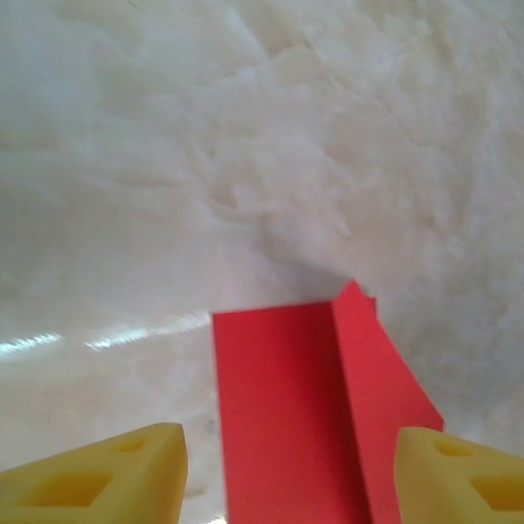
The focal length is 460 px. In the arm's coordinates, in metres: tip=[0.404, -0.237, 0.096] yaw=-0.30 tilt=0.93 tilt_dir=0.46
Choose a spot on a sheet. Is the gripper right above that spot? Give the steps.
Sheet: pixel (296, 417)
Spot straight below the gripper: (124, 404)
Offset right in the picture ≈ 0.078 m
Offset up in the picture ≈ -0.011 m
Picture right, in the arm's axes = (cos(yaw), sin(yaw)) = (cos(-0.30), sin(-0.30)) = (0.955, -0.296)
Picture up, in the arm's axes = (-sin(yaw), cos(yaw)) = (0.296, 0.955)
Move = offset right × picture right + offset up × picture up = 0.078 × (0.955, -0.296) + (-0.011) × (0.296, 0.955) = (0.071, -0.034) m
Goal = tip + move = (0.404, -0.237) + (0.071, -0.034) = (0.475, -0.271) m
Length of the move = √(0.071² + (-0.034)²) = 0.079 m
Lined up (within 0.02 m)? 0.079 ≥ 0.02, so no
